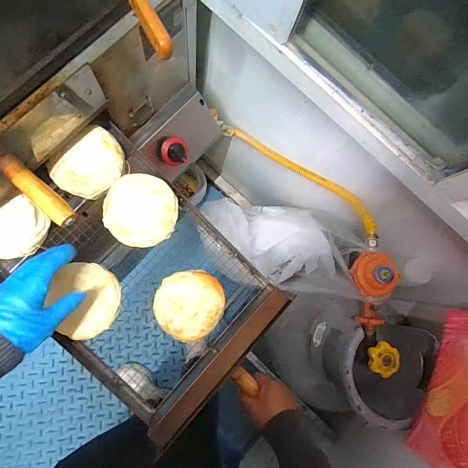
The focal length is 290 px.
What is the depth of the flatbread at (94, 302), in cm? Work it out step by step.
Opposite edges: (82, 262), (82, 340)
Real span ≈ 11.7 cm
Apparent span = 340 − 262 = 78 px
Distance from the camera = focal length × real span ÷ apparent span = 290 × 11.7 ÷ 78 = 43.5 cm
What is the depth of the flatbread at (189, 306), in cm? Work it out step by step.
Opposite edges: (152, 306), (225, 306)
Real span ≈ 11.4 cm
Apparent span = 225 − 152 = 73 px
Distance from the camera = focal length × real span ÷ apparent span = 290 × 11.4 ÷ 73 = 45.3 cm
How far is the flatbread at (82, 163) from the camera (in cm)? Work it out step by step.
Opposite edges: (59, 188), (116, 139)
Real span ≈ 12.0 cm
Apparent span = √((116 − 59)² + (188 − 139)²) = 75 px
Distance from the camera = focal length × real span ÷ apparent span = 290 × 12.0 ÷ 75 = 46.4 cm
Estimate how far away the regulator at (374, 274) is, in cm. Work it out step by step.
Opposite edges: (349, 274), (399, 274)
Real span ≈ 9.6 cm
Apparent span = 399 − 349 = 50 px
Distance from the camera = focal length × real span ÷ apparent span = 290 × 9.6 ÷ 50 = 55.7 cm
